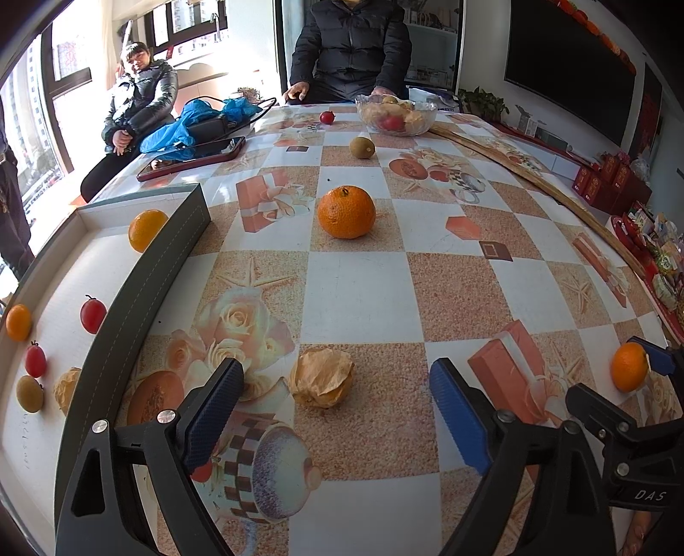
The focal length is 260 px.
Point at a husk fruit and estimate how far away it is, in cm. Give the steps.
Pixel: (323, 376)
Edges: (290, 372), (351, 382)
Apparent size = sqrt((351 - 290)**2 + (382 - 372)**2) = 62 px
Physical size ~ 2.5 cm
Depth = focal length * physical size / apparent size = 260 * 2.5 / 62 = 10.5 cm
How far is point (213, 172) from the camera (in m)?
0.26
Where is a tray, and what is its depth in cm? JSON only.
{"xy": [140, 273], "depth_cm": 11.9}
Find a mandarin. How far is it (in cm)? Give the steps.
Pixel: (346, 211)
Edges: (316, 212), (375, 212)
Apparent size = 375 - 316 = 59 px
Physical size ~ 3.8 cm
Depth = focal length * physical size / apparent size = 260 * 3.8 / 59 = 16.7 cm
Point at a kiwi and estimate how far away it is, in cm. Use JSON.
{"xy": [361, 147], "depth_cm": 24.8}
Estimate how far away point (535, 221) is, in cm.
20.1
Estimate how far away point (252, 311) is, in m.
0.14
